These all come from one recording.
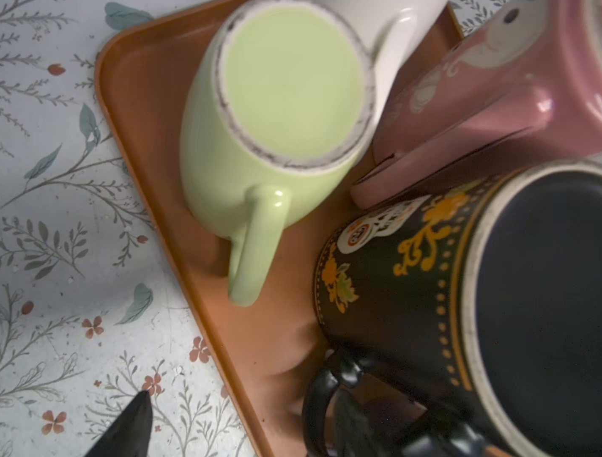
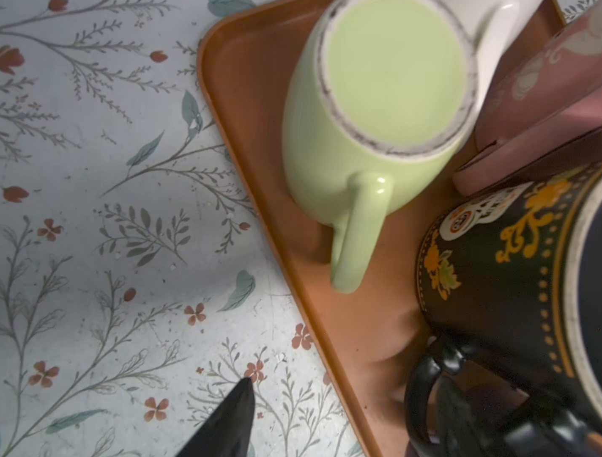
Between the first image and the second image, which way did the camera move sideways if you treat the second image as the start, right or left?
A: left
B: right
B
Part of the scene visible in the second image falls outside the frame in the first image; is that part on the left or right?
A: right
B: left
B
